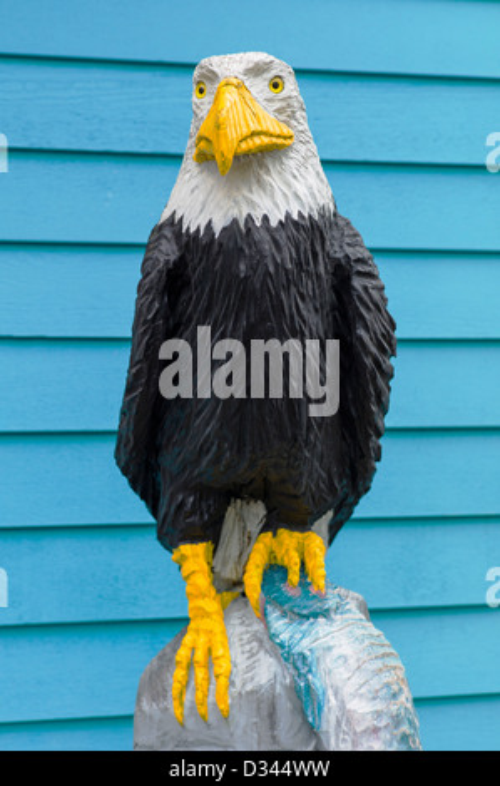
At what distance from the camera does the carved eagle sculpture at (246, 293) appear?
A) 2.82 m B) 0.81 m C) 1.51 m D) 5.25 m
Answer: C
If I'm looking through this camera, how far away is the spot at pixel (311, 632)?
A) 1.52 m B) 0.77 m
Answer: A
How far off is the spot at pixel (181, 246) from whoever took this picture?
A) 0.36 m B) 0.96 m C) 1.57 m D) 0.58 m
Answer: C
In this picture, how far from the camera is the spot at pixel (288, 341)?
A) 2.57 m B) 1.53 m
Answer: B
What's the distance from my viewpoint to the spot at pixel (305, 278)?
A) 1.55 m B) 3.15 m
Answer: A
